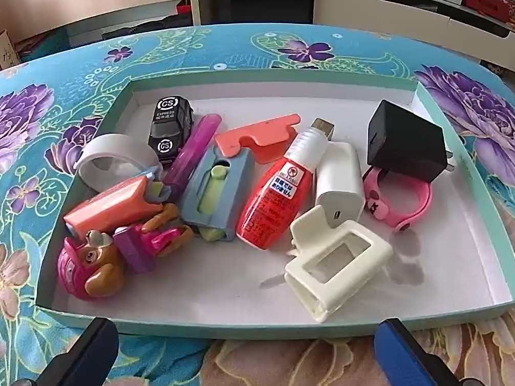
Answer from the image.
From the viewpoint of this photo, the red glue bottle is 172 millimetres away.
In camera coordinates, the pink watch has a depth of 189 millimetres.
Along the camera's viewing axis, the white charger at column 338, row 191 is 160 millimetres out.
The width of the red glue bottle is 26 millimetres.
